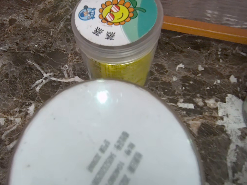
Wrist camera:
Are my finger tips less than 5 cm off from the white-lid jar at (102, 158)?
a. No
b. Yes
b.
